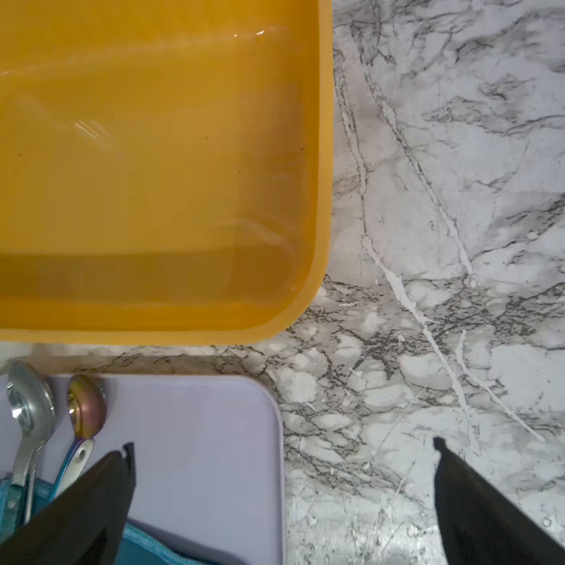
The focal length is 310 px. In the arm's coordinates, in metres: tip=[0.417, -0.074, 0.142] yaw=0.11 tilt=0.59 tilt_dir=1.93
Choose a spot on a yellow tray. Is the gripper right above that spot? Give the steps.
Yellow tray: at (96, 173)
Going straight down, the gripper lands at: (305, 382)
Offset right in the image: about -0.175 m
Offset up in the image: about 0.159 m
Image right, in the arm's axes = (cos(yaw), sin(yaw)) = (cos(0.11), sin(0.11)) = (0.994, 0.110)
Image up, in the arm's axes = (-sin(yaw), cos(yaw)) = (-0.110, 0.994)
Move = offset right * image right + offset up * image up = -0.175 * (0.994, 0.110) + 0.159 * (-0.110, 0.994) = (-0.191, 0.139) m
Goal = tip + move = (0.417, -0.074) + (-0.191, 0.139) = (0.226, 0.065) m
Distance to move = sqrt((-0.191)^2 + 0.139^2) = 0.236 m
Lined up (within 0.02 m)? 0.236 >= 0.02, so no
